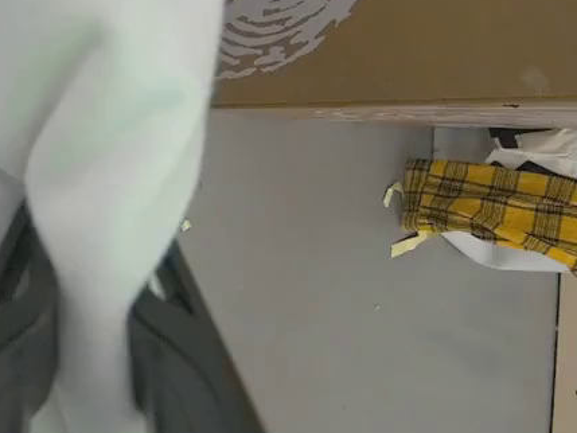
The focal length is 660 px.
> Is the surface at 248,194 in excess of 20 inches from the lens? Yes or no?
Yes
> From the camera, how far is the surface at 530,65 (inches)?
22.5 inches
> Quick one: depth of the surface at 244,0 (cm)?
69.8 centimetres
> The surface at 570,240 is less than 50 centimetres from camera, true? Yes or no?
No
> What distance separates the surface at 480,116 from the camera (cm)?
71.7 centimetres
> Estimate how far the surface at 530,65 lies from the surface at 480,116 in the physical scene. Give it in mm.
147 millimetres
